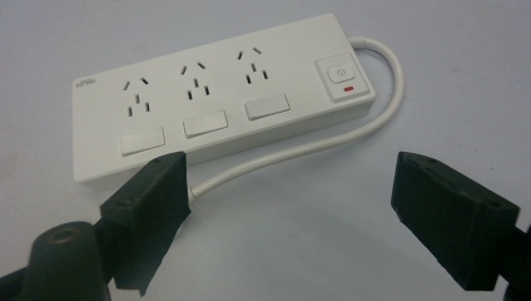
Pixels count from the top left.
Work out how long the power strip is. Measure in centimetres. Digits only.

20.8

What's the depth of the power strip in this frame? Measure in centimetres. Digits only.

19.3

